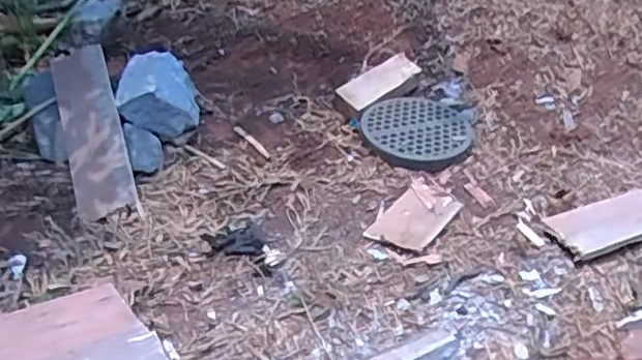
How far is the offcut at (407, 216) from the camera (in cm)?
80.5
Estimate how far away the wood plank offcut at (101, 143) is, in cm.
86.2
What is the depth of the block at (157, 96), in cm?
91.9
